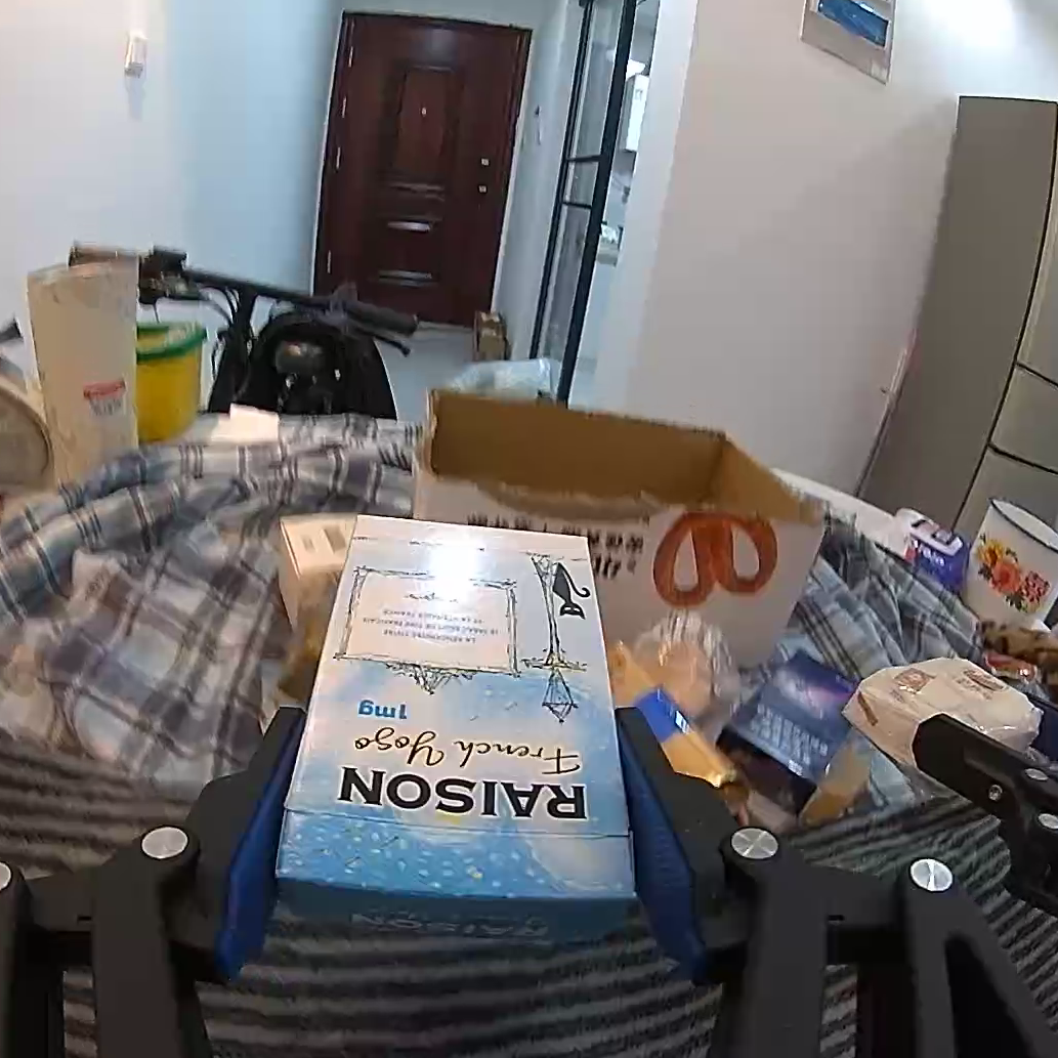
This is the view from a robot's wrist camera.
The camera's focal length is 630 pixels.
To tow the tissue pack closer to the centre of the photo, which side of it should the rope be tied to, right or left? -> left
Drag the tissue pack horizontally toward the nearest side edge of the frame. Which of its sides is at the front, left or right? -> right
